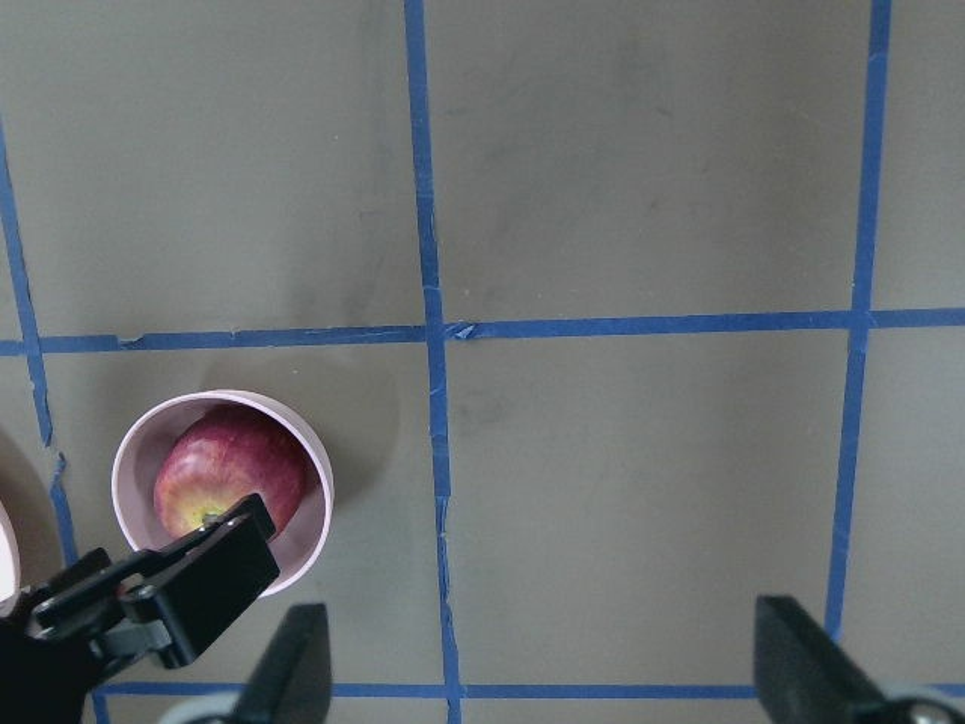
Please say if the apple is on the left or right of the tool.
Left.
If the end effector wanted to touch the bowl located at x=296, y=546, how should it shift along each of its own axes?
Left 0.121 metres, down 0.069 metres and forward 0.227 metres.
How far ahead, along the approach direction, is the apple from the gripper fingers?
About 0.195 metres.
